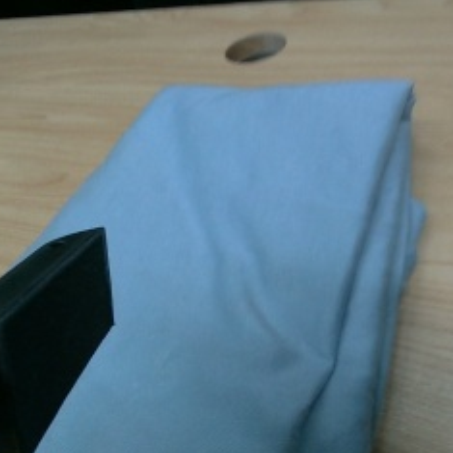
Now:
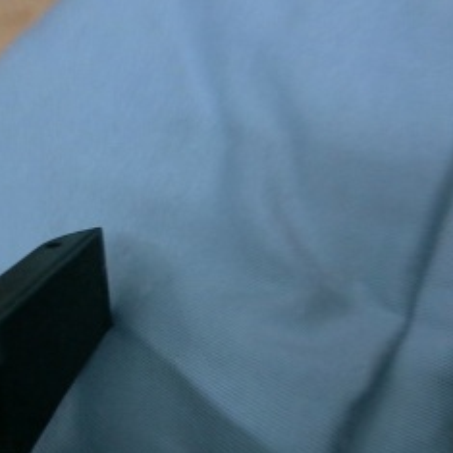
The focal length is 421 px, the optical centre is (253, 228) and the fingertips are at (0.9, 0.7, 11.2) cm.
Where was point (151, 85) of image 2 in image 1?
[163, 227]
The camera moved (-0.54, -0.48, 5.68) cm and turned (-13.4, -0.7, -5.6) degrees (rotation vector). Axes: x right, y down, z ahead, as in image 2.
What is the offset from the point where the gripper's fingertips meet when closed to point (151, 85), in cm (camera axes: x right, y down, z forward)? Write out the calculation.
Same point in image 1: (163, 227)
Lens distortion: small
With the camera's turn undone = (163, 227) rotated by (13.4, 0.7, 5.6) degrees = (171, 118)
Shift in y = 118 - 85 = 33 px
Pixels from centre = 118 - 228 = -110 px
Depth = (focal length * move down - pixels from centre * move ahead) / shift = (421 * (-0.48) - (-110) * 5.68) / 33 = (-202.08 - (-624.8)) / 33 = 422.72 / 33 = 12.8 cm
Right of the camera = (x - centre x) * depth / focal length = (151 - 253) * 12.8 / 421 = -3.1 cm
Down from the camera = (y - centre y) * depth / focal length = (85 - 228) * 12.8 / 421 = -4.3 cm
Offset = (right, down, depth) - fingertips = (-3.1, -4.3, 12.8) - (0.9, 0.7, 11.2) = (-4.0, -5.0, 1.6) cm
Between the fingers? no
